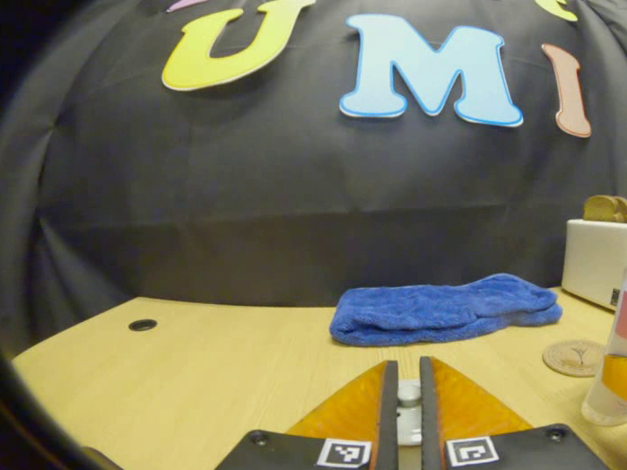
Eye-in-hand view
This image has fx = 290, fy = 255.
Query: The wooden table near [188, 363]: less than 70 centimetres from camera?
Result: Yes.
Query: Would the round coaster near [574, 357] be farther from the viewpoint than the teapot lid near [410, 396]?
Result: Yes.
Query: whether the folded blue towel near [448, 309] is farther from the viewer than the point at [505, 247]
Result: No.
Query: Who's farther from the camera here, the point at [483, 385] or the point at [446, 292]?
Result: The point at [446, 292].
Query: So how far away from us is the point at [169, 132] in this picture? Answer in cm. A rough figure will do.
Result: Approx. 52 centimetres.
Query: Estimate the distance that separates the point at [453, 108] and the round coaster near [574, 357]. Answer in cm. A rough figure will do.
Result: Approx. 53 centimetres.
Query: What is the depth value of the point at [453, 108]? Answer in cm. A rough figure will do.
Result: Approx. 46 centimetres.
